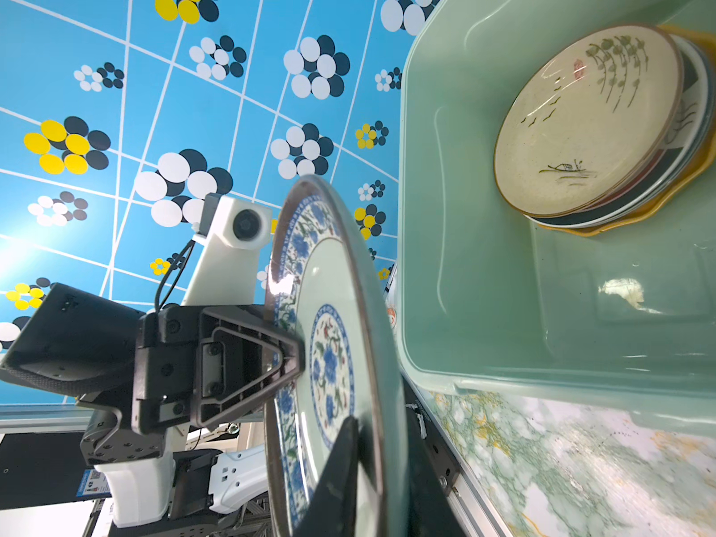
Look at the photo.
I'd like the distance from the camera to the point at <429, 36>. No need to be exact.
around 0.34m

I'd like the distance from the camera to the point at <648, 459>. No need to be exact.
around 0.25m

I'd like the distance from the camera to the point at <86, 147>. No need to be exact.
around 0.48m

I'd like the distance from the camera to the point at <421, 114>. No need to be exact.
around 0.34m

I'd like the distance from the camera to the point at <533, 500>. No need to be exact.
around 0.32m

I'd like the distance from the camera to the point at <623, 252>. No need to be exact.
around 0.28m

